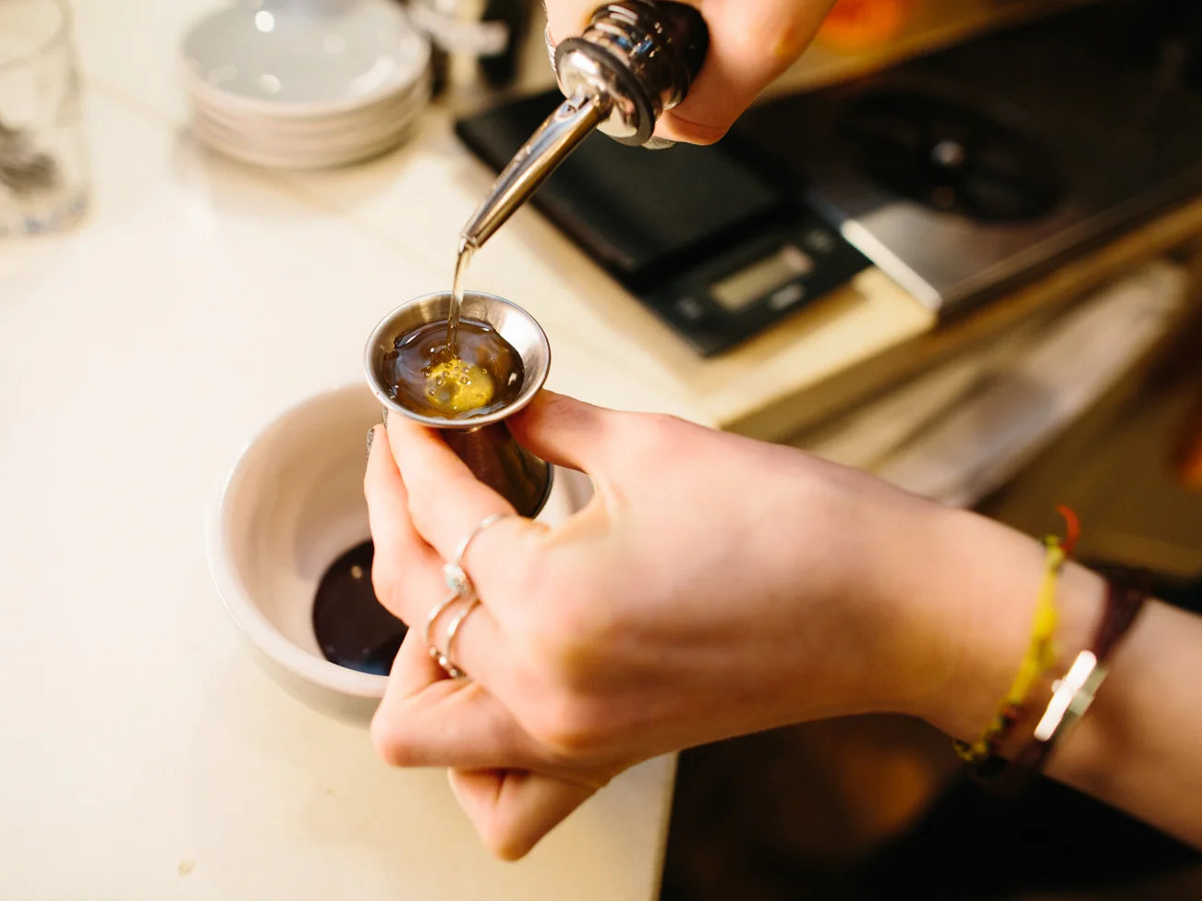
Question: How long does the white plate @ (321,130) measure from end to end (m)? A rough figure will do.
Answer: 0.09m

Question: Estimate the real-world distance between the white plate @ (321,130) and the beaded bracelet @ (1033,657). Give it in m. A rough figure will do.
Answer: 0.32m

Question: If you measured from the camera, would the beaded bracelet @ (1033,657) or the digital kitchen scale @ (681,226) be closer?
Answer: the beaded bracelet

